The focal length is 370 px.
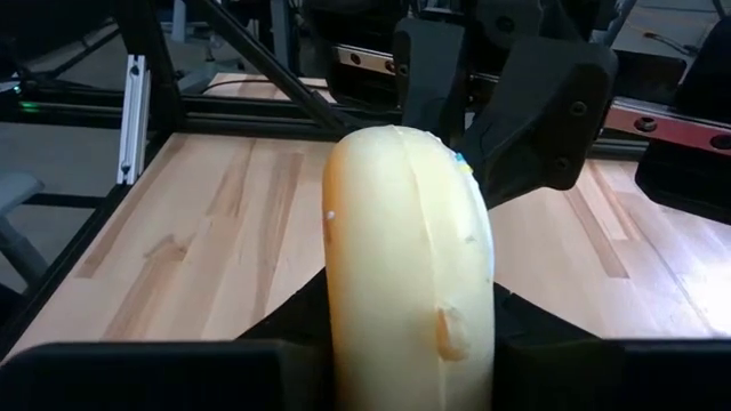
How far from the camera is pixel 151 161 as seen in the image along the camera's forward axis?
1.514ft

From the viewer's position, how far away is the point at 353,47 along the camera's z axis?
0.552ft

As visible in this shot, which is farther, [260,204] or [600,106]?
[260,204]

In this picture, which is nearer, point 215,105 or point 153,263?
point 153,263

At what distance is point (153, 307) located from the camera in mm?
319

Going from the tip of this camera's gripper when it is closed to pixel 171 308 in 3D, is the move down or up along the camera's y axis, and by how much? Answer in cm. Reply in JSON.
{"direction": "down", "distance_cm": 7.3}

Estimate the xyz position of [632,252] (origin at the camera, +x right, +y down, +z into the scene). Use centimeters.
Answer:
(28.7, 5.3, 39.2)

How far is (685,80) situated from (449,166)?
9.7cm

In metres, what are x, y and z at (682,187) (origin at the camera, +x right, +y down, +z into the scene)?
(0.113, -0.005, 0.130)

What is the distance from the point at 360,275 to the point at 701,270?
1.572 ft

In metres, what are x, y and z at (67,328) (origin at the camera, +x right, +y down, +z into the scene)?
(-0.243, 0.103, 0.302)

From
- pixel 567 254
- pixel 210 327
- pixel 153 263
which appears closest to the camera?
pixel 210 327

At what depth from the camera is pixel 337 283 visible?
0.063m

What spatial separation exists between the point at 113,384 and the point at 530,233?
0.424m

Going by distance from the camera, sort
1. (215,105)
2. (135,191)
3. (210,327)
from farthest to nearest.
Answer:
(215,105) > (135,191) > (210,327)

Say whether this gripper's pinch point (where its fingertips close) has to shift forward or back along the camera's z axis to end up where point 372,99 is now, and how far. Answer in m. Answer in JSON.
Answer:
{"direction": "forward", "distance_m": 0.078}

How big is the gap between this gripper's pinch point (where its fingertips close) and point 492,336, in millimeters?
50

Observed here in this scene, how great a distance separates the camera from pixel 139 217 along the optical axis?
15.47 inches

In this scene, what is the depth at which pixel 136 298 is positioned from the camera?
32.5cm

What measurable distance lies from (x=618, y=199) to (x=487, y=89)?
410 millimetres

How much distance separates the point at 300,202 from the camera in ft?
1.389

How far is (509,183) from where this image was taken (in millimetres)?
135

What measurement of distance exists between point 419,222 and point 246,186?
15.98 inches

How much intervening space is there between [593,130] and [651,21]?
15.726 feet

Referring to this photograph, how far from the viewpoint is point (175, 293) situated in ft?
1.082

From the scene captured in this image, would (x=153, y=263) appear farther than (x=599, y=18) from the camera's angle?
Yes

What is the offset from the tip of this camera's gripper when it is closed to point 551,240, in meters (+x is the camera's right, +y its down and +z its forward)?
(0.193, 0.022, 0.290)
